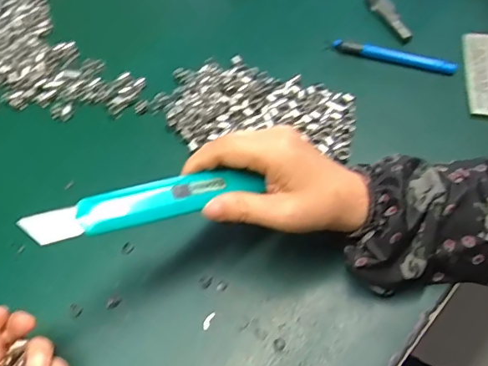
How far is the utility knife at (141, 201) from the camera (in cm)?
29.7
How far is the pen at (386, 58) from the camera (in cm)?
46.3
